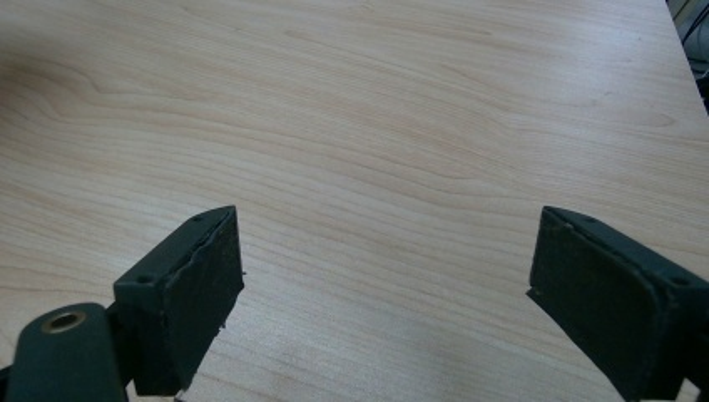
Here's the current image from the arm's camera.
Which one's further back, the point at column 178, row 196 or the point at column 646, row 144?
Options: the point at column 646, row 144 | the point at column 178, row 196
the point at column 646, row 144
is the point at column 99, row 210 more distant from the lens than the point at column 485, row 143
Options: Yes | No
No
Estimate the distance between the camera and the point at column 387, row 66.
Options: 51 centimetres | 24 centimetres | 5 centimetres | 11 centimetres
24 centimetres
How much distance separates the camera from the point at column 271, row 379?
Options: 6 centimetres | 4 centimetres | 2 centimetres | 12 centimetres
12 centimetres
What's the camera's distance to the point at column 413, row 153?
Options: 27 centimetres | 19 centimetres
19 centimetres
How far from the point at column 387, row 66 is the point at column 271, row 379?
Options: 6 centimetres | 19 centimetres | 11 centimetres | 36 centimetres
19 centimetres
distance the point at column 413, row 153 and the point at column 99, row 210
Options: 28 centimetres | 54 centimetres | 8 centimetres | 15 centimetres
15 centimetres
